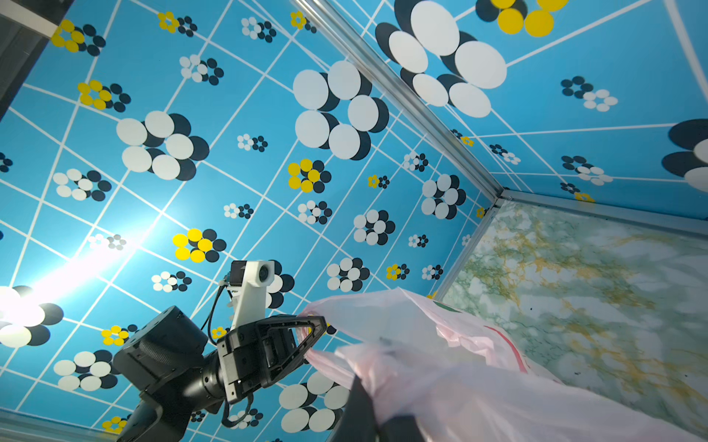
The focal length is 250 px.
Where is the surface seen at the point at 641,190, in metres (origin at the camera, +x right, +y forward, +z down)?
(0.451, 0.418, -0.039)

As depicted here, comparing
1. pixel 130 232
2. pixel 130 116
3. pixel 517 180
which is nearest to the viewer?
pixel 130 116

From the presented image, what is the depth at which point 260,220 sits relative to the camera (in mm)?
584

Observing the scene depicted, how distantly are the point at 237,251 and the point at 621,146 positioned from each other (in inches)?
29.45

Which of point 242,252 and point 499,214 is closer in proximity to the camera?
point 242,252

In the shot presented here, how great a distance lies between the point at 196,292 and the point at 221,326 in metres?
0.102

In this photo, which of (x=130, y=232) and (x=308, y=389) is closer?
(x=130, y=232)

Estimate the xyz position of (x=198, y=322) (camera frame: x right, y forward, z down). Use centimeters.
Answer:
(-41.8, 58.7, 24.1)

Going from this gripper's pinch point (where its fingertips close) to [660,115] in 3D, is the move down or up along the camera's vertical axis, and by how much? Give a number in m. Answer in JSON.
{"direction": "up", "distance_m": 0.165}

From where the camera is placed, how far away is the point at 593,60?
298mm

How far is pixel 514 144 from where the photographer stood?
0.534 meters

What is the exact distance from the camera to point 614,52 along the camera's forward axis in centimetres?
27.7

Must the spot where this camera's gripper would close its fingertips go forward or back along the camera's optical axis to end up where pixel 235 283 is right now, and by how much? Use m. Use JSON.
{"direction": "forward", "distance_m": 0.227}

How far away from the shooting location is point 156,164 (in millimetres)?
501

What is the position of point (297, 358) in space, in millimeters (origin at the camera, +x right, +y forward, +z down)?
(-89, 287, 158)

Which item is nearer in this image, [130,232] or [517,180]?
[130,232]

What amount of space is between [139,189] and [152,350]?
0.375 meters

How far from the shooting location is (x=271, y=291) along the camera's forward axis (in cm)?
62.5

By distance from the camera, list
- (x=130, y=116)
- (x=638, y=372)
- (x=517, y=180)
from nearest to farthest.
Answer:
(x=638, y=372) → (x=130, y=116) → (x=517, y=180)

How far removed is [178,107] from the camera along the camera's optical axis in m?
0.493

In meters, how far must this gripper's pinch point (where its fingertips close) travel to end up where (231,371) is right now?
0.254

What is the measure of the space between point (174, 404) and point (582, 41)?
63.1 cm

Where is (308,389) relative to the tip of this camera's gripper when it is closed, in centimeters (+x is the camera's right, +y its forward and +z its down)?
(-18.8, 62.1, 42.5)

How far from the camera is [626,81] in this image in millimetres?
295

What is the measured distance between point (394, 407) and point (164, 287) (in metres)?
0.688

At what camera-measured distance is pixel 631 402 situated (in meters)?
0.332

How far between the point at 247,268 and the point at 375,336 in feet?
0.598
